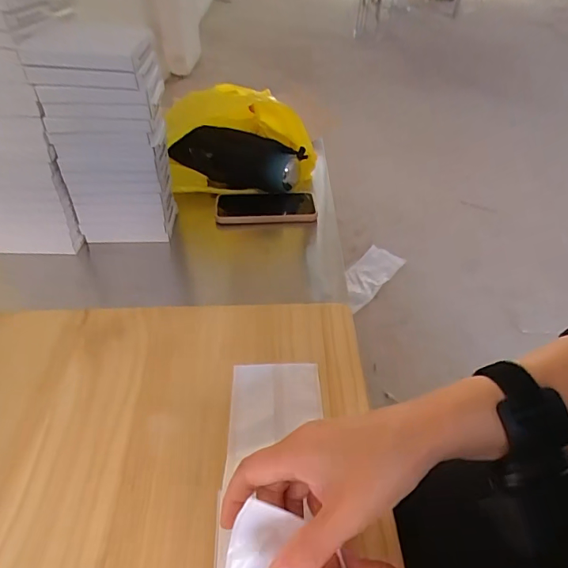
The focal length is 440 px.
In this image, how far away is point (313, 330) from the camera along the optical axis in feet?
1.510

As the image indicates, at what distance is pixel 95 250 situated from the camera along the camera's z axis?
0.691 meters

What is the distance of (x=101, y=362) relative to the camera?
43.6cm

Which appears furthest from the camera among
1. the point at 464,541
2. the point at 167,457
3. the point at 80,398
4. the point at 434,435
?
the point at 80,398

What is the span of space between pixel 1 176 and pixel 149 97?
0.231 meters

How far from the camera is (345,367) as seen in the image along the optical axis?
430 millimetres

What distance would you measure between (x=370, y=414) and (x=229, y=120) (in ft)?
2.392

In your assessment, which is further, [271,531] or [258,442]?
[258,442]

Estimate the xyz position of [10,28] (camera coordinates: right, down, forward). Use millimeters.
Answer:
(-301, -281, 486)

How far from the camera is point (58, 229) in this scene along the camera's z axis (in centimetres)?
63.5

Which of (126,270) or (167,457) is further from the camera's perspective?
(126,270)

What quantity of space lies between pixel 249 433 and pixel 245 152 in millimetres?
521

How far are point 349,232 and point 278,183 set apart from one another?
2.758 ft

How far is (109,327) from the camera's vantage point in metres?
0.472

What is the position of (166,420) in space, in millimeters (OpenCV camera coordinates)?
(-103, 119, 385)

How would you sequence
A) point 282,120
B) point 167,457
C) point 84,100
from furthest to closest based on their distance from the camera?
point 282,120 → point 84,100 → point 167,457

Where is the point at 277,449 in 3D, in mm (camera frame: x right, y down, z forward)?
(-4, 101, 269)

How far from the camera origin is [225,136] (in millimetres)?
775

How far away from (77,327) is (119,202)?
0.753ft

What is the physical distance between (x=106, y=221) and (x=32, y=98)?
187 mm

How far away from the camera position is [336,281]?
1.525m

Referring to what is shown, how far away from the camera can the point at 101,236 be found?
2.205 ft

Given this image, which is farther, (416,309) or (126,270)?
(416,309)
